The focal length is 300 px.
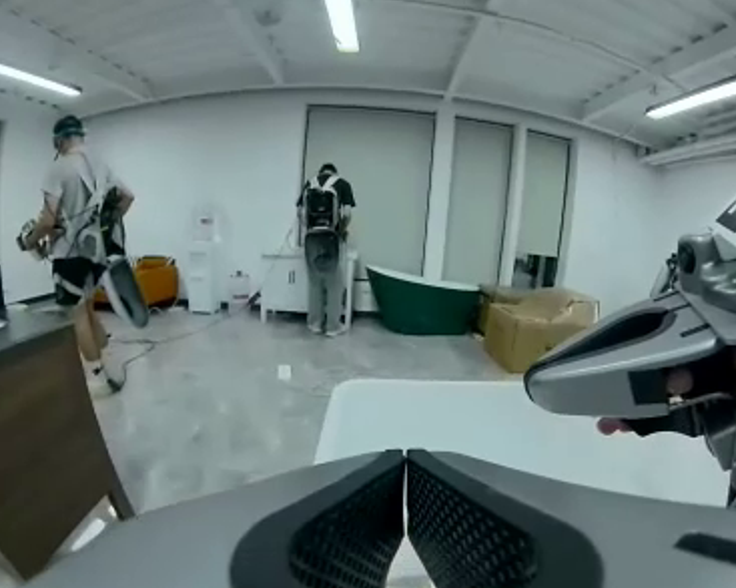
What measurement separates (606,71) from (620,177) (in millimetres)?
1625

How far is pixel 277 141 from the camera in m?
3.305

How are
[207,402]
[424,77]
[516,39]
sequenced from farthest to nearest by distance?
[424,77] > [516,39] > [207,402]

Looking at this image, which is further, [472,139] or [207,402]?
[472,139]

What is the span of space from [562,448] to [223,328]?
118.67 inches

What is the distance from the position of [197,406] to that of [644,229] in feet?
17.315

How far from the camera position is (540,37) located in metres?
1.869

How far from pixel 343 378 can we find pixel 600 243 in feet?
11.959

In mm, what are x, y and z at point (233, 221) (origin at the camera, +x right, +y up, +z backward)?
(-1610, 858, -3472)

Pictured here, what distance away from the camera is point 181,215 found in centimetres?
346.9

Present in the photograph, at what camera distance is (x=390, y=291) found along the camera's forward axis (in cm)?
307.5

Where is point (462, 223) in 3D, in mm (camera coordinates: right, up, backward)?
(1137, 865, -3524)

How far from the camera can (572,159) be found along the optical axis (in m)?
3.163

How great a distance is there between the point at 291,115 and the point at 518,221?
2.998m

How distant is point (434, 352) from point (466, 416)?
1.912 meters

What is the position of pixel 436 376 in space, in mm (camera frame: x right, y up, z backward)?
(504, -619, -2180)

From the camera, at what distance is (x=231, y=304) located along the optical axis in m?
3.477

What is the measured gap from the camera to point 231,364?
217.2 centimetres

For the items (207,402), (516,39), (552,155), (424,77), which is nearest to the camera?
(207,402)

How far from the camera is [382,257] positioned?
3649 millimetres

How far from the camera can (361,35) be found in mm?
2298

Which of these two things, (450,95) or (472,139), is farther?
(472,139)

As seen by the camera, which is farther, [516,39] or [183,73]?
[183,73]
